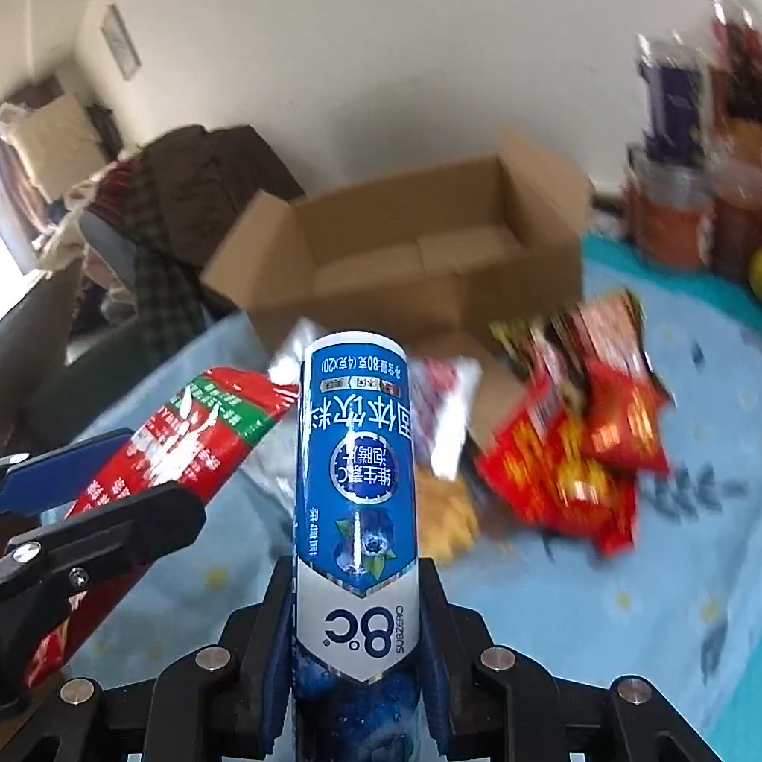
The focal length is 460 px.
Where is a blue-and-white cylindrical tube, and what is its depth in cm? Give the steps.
Location: (354, 490)
Opposite edges: (295, 619), (418, 619)
Size in the image = 418 − 295 = 123 px
True size ≈ 2.6 cm
Distance from the camera = focal length × true size / size in the image = 460 × 2.6 / 123 = 9.7 cm
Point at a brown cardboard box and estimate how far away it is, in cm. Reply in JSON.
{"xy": [429, 255], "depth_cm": 44.5}
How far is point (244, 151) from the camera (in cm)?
82.8
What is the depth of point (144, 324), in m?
0.786
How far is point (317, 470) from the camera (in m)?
0.103
